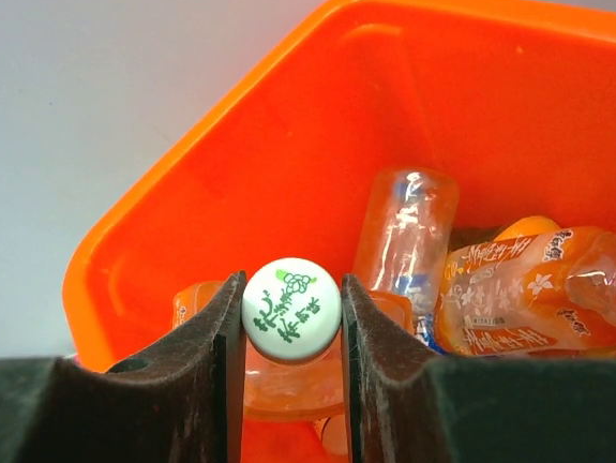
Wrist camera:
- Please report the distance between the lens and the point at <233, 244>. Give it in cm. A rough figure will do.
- Roughly 34 cm from the viewpoint.
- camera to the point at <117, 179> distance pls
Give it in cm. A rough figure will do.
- 44 cm.
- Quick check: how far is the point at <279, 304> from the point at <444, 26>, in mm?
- Just about 227 mm.
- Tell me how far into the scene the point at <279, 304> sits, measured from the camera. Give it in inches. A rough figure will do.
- Roughly 5 in.
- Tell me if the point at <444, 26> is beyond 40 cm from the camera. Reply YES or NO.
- NO
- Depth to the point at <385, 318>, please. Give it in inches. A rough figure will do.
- Close to 4 in.
